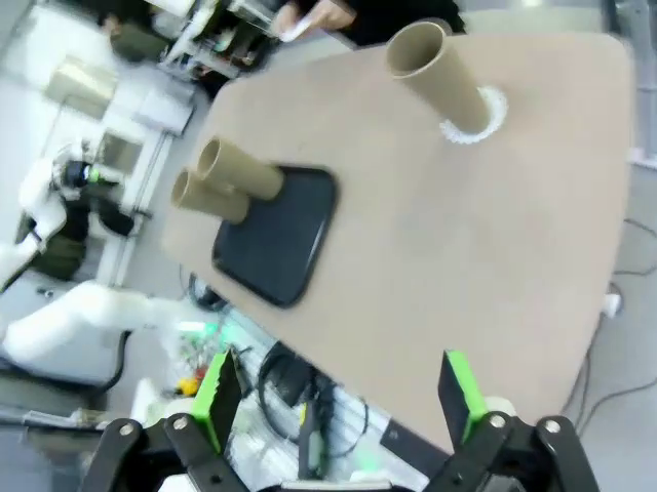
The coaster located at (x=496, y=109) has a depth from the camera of 0.45 metres.
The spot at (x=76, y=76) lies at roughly 3.06 metres from the camera.
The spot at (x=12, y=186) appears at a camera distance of 2.90 metres.
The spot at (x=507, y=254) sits 0.40 metres from the camera.
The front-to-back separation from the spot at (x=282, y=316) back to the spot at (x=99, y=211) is 2.87 metres.
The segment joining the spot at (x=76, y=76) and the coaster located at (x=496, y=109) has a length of 4.38 metres.
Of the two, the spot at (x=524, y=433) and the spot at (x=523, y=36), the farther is the spot at (x=523, y=36).
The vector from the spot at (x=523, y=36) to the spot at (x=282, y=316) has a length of 0.61 metres.
